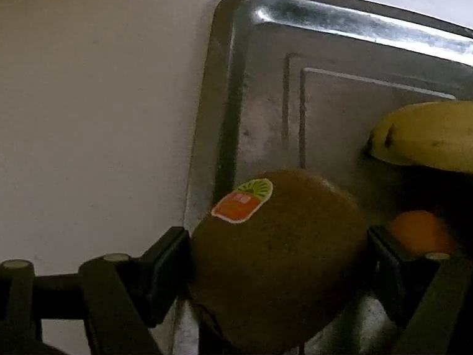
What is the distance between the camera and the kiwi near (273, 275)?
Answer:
around 12.2 centimeters
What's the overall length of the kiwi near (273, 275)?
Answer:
around 6.1 centimeters
